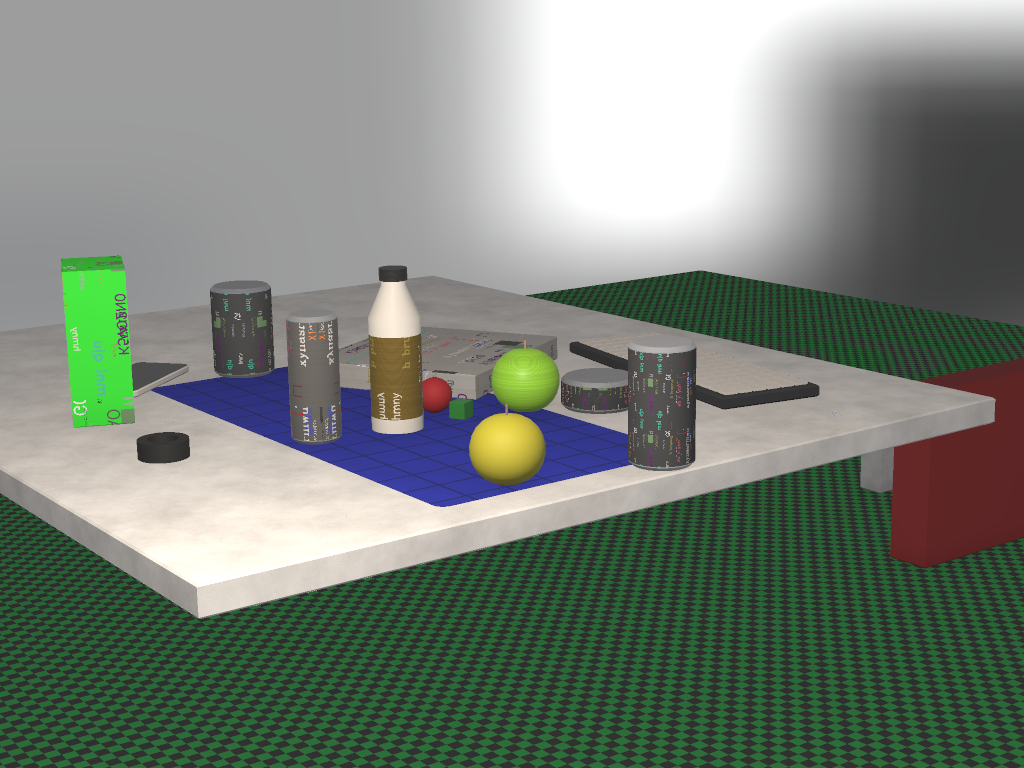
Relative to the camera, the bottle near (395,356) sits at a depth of 5.8 ft.
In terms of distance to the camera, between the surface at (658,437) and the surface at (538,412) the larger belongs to the surface at (538,412).
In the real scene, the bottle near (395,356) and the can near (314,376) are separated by 0.3 ft, point to point.
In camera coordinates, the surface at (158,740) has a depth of 9.9 ft.
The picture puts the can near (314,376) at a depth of 5.6 ft.
